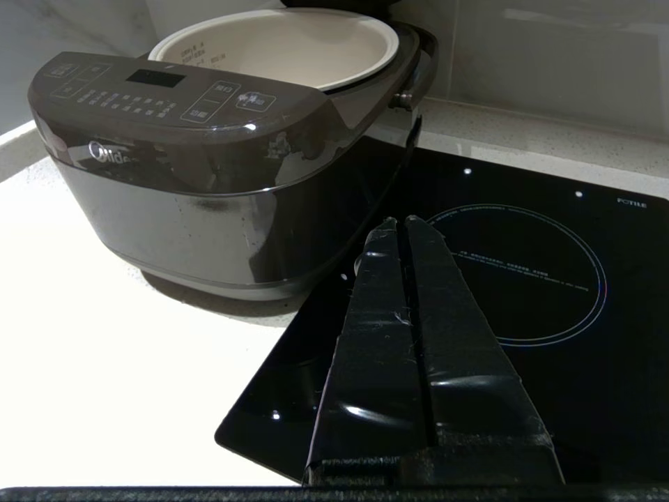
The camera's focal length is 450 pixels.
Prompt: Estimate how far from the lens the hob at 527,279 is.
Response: Close to 41.9 centimeters.

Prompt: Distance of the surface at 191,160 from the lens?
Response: It's about 29.3 centimeters away.

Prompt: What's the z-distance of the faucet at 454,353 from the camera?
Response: No faucet in view, so I can't say.

